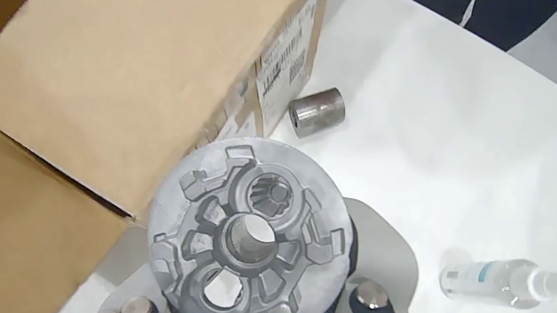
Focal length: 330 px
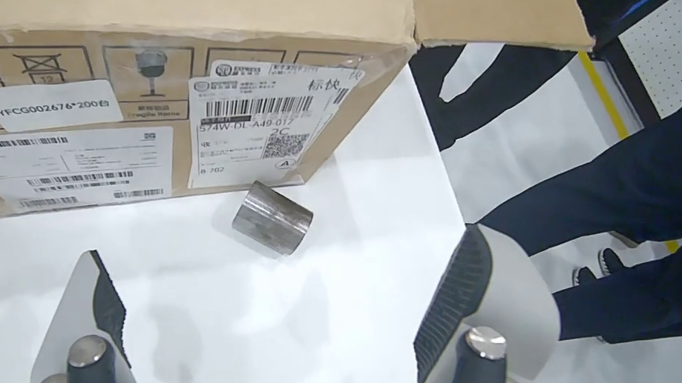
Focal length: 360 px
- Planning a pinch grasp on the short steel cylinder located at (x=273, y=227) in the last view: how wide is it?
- Somewhere near 4.8 cm.
